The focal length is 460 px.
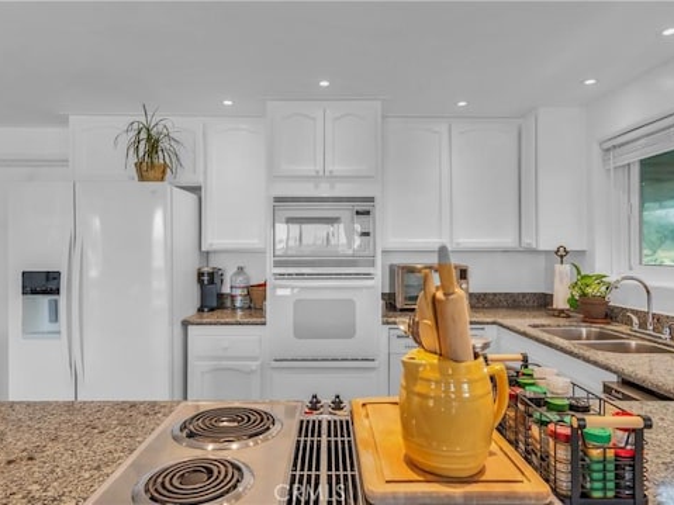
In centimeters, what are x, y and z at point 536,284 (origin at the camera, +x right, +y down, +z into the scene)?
(150, 24, 349)

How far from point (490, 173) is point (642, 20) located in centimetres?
138

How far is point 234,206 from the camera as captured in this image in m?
3.10

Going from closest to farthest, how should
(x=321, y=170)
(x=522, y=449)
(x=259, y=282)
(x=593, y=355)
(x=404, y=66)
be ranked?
1. (x=522, y=449)
2. (x=593, y=355)
3. (x=404, y=66)
4. (x=321, y=170)
5. (x=259, y=282)

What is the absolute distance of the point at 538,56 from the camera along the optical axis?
88.0 inches

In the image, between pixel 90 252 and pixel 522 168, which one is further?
pixel 522 168

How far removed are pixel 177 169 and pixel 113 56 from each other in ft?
3.23

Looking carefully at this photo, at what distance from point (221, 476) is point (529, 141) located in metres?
2.97

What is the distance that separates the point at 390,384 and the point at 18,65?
266cm

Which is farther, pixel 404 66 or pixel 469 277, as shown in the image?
pixel 469 277

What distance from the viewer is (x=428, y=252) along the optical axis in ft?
11.0

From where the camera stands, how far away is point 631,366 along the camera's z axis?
168 centimetres

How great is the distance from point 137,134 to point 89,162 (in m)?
0.42

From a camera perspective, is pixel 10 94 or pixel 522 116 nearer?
pixel 10 94

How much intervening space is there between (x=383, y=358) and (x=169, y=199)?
5.23ft

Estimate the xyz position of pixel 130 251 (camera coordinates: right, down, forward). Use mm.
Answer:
(-1172, -8, 2584)

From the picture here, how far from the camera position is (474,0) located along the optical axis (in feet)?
5.69

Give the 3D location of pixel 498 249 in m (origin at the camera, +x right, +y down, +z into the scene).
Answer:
(1.14, -0.02, 3.27)

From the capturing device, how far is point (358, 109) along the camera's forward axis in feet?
9.26

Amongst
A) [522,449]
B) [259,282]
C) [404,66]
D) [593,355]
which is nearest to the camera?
[522,449]

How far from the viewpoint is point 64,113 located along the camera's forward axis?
2.97m

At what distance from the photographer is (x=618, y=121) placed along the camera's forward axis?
2.66 meters

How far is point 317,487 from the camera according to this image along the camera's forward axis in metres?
0.73
